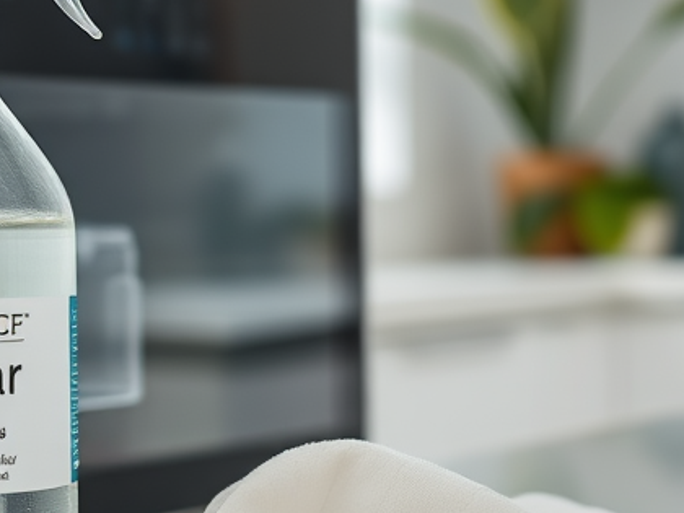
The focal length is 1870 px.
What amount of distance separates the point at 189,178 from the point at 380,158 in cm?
205

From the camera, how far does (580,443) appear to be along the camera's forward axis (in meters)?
1.12

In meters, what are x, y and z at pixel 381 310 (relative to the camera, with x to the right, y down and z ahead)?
(0.04, 0.06, 1.98)

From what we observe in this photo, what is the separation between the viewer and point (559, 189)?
9.52ft

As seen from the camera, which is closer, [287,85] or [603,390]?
[287,85]

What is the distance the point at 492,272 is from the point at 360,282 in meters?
1.70

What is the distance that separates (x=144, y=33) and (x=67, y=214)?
0.29 meters

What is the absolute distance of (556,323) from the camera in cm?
240

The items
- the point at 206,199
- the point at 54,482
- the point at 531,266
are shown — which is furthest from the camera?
the point at 531,266

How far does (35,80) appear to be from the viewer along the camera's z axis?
0.75m

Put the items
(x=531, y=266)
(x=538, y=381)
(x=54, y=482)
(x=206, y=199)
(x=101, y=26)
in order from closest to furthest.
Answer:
(x=54, y=482) < (x=101, y=26) < (x=206, y=199) < (x=538, y=381) < (x=531, y=266)

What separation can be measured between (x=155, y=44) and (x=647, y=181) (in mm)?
2156

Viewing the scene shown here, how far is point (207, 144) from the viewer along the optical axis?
92cm

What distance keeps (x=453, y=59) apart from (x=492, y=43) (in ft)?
0.45

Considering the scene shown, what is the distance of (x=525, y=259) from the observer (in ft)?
9.70

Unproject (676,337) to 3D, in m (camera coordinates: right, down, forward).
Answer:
(0.44, 0.11, 2.55)

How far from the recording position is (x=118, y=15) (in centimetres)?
79

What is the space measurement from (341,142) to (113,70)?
20 centimetres

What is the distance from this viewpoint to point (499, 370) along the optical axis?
88.7 inches

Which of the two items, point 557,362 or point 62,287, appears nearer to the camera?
point 62,287

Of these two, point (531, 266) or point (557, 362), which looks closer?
point (557, 362)

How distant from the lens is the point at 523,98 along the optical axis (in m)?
2.91

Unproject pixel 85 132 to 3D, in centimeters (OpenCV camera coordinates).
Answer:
(-11, -5, 82)
